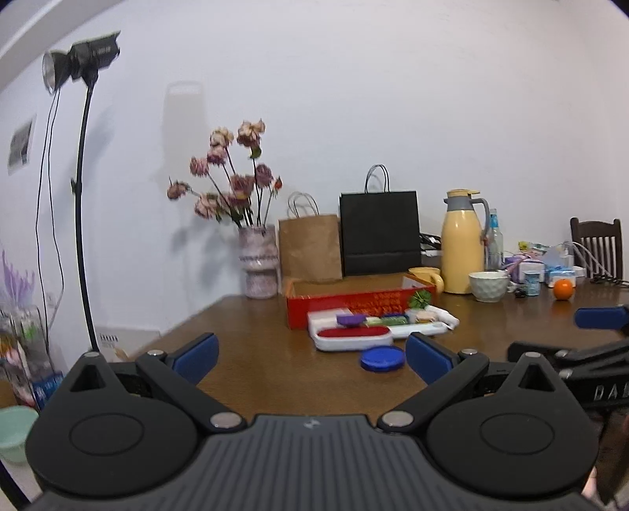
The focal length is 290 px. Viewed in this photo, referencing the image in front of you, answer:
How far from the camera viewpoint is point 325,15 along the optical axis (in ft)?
3.11

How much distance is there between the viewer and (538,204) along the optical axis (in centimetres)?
97.1

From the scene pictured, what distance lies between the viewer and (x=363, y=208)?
0.91m

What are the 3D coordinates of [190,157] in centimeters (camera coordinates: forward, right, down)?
(103.4, -48.2, -41.3)

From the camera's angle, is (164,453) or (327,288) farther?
(327,288)

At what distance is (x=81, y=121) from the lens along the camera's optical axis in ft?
3.40

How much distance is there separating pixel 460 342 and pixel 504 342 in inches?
3.18

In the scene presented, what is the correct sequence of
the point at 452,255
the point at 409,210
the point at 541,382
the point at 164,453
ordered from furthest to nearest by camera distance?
1. the point at 409,210
2. the point at 452,255
3. the point at 541,382
4. the point at 164,453

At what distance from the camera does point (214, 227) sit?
105.5 centimetres

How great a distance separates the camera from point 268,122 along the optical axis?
100.7 centimetres

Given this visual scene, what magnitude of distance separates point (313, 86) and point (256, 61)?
27.5cm

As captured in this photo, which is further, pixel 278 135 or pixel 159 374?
pixel 278 135

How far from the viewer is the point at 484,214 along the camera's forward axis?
99.7cm

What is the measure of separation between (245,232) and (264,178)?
19.0 cm

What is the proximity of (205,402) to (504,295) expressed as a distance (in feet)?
2.87

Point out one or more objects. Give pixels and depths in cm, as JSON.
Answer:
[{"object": "brown table", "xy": [274, 353], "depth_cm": 48.1}, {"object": "blue round lid", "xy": [383, 357], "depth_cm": 40.1}, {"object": "open red cardboard box", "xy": [354, 306], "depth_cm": 60.0}, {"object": "orange", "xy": [563, 288], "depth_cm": 55.3}, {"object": "yellow thermos", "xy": [461, 250], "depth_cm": 77.4}, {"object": "light stand", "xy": [78, 196], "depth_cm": 72.5}]

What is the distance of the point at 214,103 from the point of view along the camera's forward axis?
3.312 feet

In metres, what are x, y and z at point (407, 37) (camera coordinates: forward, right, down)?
(0.941, 0.403, -0.968)
